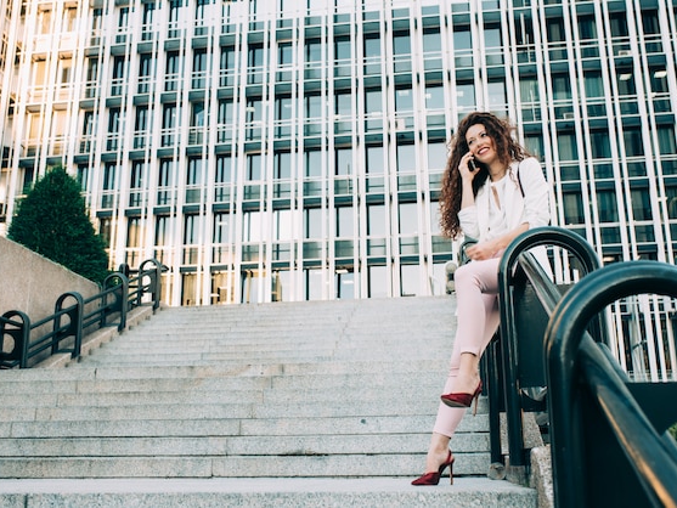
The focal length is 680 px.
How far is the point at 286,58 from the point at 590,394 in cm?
3168

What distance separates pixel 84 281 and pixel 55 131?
2367 cm

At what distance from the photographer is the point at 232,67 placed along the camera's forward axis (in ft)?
103

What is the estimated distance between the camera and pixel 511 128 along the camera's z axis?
359 cm

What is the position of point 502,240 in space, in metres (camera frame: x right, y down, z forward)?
(0.78, -0.07, 3.21)

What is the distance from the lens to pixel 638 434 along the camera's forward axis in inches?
42.7

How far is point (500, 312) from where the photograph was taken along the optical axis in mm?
2919

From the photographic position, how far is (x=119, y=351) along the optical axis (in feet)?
30.6

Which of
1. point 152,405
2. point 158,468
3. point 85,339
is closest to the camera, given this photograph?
point 158,468

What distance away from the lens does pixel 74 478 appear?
3810 millimetres

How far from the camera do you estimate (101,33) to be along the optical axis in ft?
107

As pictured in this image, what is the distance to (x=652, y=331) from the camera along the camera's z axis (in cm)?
2369

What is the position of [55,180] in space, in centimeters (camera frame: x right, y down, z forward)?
(-759, -197, 1820)

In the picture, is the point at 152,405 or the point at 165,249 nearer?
the point at 152,405

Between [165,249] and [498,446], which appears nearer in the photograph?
[498,446]

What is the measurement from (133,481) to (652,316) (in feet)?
82.4

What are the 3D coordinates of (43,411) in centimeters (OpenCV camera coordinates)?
(-221, 118, 508)

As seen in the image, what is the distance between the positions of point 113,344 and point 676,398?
367 inches

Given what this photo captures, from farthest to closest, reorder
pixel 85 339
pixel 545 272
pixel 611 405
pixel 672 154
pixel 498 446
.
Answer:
pixel 672 154 → pixel 85 339 → pixel 498 446 → pixel 545 272 → pixel 611 405

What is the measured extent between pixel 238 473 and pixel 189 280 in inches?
1033

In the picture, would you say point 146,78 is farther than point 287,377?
Yes

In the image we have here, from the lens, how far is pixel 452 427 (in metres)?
2.95

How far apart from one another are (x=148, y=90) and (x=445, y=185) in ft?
99.2
